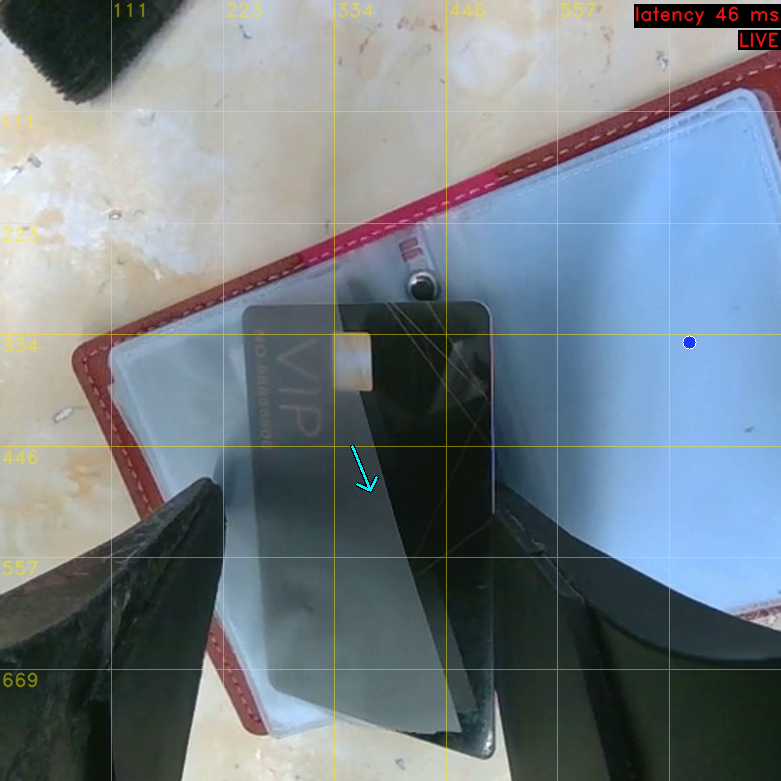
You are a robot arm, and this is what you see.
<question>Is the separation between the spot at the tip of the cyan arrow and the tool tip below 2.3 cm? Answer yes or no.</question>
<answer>yes</answer>
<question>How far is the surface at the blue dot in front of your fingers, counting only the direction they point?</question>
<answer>1.5 cm</answer>
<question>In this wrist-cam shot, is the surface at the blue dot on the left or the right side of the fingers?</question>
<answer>right</answer>
